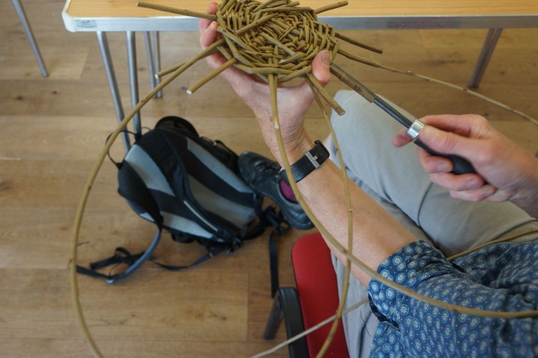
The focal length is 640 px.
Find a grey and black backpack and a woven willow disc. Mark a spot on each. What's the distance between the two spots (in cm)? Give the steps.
Grey and black backpack: pixel (187, 198), depth: about 143.1 cm
Woven willow disc: pixel (273, 36), depth: about 85.8 cm
Difference in the image plane: about 31.3 cm
Depth difference = 143.1 - 85.8 = 57.3 cm
Straight-line distance = sqrt(difference in the image plane^2 + depth difference^2) = sqrt(31.3^2 + 57.3^2) = 65.3 cm
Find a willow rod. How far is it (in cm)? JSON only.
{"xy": [211, 75], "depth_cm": 76.6}
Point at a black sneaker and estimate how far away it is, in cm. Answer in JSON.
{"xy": [271, 187], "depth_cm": 150.0}
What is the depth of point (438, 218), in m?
1.070
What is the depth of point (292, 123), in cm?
92.2
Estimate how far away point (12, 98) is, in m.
1.890
